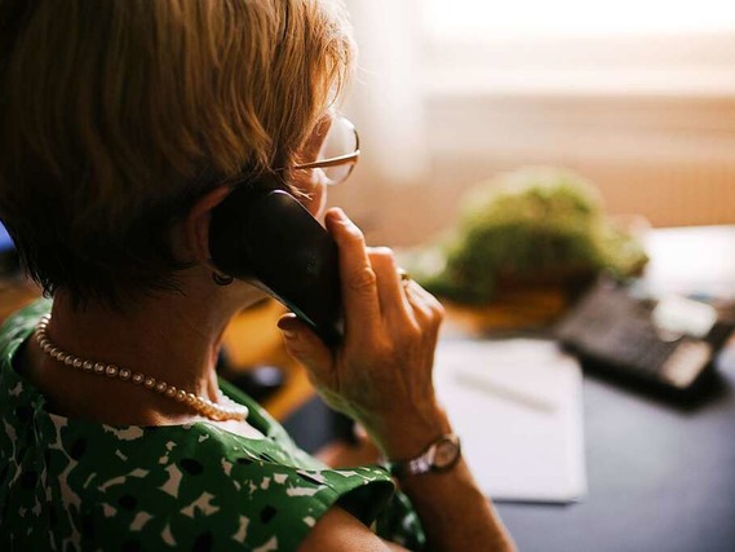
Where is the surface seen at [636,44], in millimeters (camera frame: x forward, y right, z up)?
(2333, 745, 641)

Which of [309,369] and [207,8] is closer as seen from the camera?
[207,8]

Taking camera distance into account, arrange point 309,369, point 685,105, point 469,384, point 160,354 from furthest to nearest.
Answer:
point 685,105 > point 469,384 > point 309,369 > point 160,354

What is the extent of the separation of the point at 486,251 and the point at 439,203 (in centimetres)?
126

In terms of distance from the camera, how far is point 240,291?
0.79 metres

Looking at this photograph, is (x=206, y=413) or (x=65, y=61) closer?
(x=65, y=61)

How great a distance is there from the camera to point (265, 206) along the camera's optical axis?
726 millimetres

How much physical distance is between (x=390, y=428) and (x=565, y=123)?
178cm

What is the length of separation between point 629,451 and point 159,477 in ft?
2.12

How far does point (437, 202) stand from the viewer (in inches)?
106

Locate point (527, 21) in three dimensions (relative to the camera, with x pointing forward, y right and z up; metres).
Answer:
(2.43, 0.46, 0.73)

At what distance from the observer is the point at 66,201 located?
2.09 feet

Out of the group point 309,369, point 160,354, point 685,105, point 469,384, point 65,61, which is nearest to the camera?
point 65,61

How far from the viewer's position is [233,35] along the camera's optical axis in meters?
0.62

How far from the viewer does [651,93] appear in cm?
232

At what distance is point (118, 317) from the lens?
727mm

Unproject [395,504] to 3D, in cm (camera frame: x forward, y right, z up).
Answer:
(92, 3, -25)

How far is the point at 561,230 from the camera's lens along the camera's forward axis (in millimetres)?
1418

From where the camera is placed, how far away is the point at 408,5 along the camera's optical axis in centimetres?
245

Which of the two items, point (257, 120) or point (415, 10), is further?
point (415, 10)

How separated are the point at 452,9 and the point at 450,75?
0.19m

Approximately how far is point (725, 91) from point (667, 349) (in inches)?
52.5

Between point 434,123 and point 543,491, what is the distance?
1.79 meters
